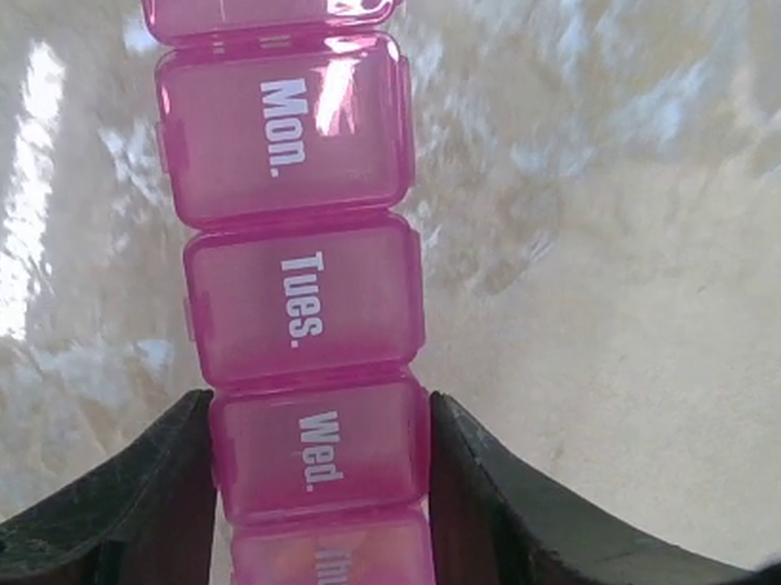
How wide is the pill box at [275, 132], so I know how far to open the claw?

2.7 centimeters

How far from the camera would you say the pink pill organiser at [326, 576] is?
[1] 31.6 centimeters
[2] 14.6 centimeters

2

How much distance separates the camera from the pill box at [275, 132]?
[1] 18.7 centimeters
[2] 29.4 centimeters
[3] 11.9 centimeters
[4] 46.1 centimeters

3

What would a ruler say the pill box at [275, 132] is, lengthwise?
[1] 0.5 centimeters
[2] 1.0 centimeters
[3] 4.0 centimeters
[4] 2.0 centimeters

3

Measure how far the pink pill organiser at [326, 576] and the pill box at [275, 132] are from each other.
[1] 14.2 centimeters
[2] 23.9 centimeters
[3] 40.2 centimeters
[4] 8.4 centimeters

4

